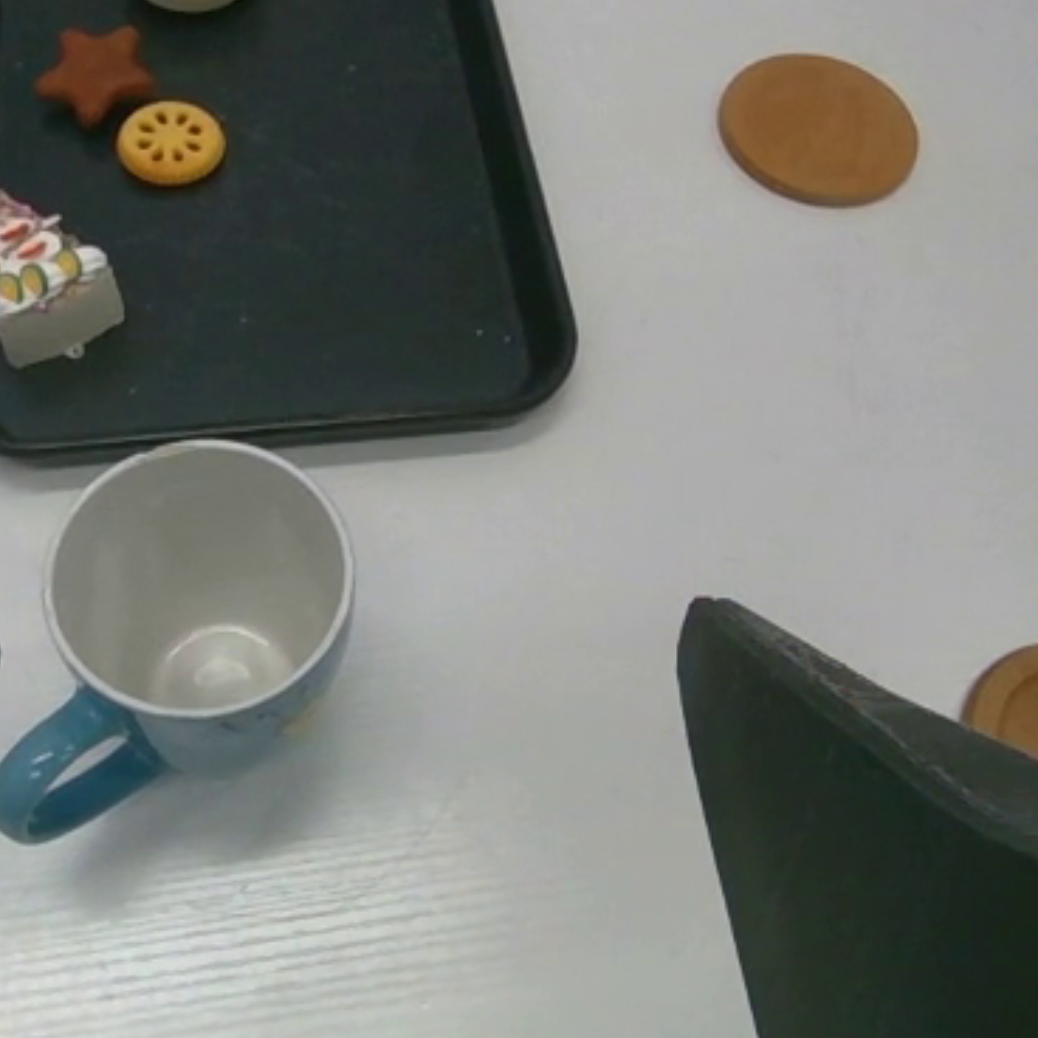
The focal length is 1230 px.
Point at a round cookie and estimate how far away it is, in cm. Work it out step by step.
Pixel: (173, 142)
Endpoints: (117, 143), (224, 143)
Size in pixels = 224 - 117 = 107 px
True size ≈ 4.5 cm
Distance = focal length · true size / size in pixels = 1230 · 4.5 / 107 = 51.7 cm
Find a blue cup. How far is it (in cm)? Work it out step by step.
Pixel: (198, 565)
Endpoints: (149, 782), (237, 443)
Size in pixels = √((237 - 149)² + (782 - 443)²) = 350 px
True size ≈ 10.2 cm
Distance = focal length · true size / size in pixels = 1230 · 10.2 / 350 = 35.8 cm
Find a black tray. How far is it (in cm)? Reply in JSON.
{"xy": [339, 277], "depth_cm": 50.3}
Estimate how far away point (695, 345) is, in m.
0.497
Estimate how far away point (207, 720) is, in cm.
30.9
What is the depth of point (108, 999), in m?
0.368
